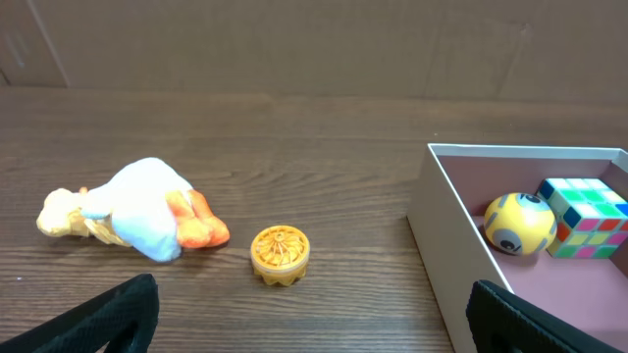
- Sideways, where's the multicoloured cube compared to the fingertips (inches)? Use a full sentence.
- The lateral shift required before the jaws line up with the multicoloured cube is 9.7 in to the right.
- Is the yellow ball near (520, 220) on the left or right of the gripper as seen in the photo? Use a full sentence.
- Relative to the end effector, the yellow ball near (520, 220) falls on the right.
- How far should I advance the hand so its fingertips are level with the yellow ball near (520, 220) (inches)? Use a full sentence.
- Looking down the gripper's axis, the fingertips are behind the yellow ball near (520, 220) by 6.4 in.
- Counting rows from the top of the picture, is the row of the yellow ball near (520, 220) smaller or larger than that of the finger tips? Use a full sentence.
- The row number is smaller for the yellow ball near (520, 220).
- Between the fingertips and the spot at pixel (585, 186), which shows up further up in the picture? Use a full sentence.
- In the picture, the spot at pixel (585, 186) appears further up.
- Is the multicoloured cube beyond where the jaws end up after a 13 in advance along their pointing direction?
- no
